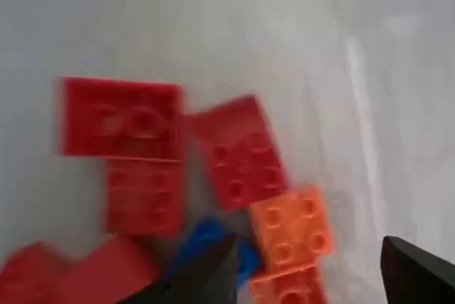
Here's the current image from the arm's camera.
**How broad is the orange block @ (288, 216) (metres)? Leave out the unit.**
0.032

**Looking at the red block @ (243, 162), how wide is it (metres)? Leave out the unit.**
0.031

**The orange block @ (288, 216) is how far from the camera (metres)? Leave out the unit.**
0.152

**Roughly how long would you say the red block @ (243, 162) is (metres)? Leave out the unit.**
0.045

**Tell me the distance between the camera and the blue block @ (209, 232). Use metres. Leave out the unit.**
0.154

